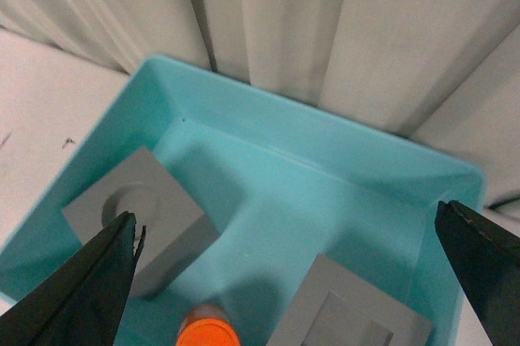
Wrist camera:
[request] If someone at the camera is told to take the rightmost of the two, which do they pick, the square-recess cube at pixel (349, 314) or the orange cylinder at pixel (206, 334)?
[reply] the square-recess cube
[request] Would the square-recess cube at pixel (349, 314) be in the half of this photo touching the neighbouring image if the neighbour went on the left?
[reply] no
